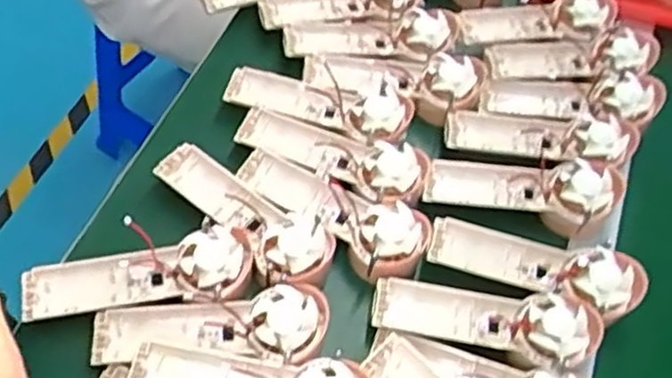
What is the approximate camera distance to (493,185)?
0.663 metres

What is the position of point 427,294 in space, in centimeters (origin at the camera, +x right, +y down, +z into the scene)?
(7.5, 8.7, 58.3)

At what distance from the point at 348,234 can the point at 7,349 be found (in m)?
0.334

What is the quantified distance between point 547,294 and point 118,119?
1.122m

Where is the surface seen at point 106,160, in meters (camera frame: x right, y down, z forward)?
(-0.518, -0.063, 1.603)

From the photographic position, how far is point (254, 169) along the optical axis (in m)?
0.631

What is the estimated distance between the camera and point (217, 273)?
551mm

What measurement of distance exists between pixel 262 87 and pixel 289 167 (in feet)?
0.320

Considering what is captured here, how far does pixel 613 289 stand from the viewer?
0.582 meters

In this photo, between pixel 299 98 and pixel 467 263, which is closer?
pixel 467 263

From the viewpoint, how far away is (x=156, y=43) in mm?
1059

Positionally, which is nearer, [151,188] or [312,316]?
[312,316]

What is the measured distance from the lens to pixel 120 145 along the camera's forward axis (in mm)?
1597

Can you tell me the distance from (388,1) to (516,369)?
0.403 m

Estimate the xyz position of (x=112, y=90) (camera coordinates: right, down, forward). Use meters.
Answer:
(-0.451, -0.199, 1.435)

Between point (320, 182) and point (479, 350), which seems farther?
point (320, 182)

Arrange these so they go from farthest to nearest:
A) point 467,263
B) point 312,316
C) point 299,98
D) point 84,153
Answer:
point 84,153 > point 299,98 > point 467,263 > point 312,316

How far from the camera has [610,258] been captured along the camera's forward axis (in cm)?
59.9

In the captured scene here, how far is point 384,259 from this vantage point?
584 millimetres

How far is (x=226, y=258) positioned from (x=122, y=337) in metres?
0.099

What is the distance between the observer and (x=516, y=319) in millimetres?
580

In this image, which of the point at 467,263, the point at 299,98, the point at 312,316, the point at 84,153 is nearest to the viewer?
the point at 312,316

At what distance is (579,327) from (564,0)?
1.302 ft
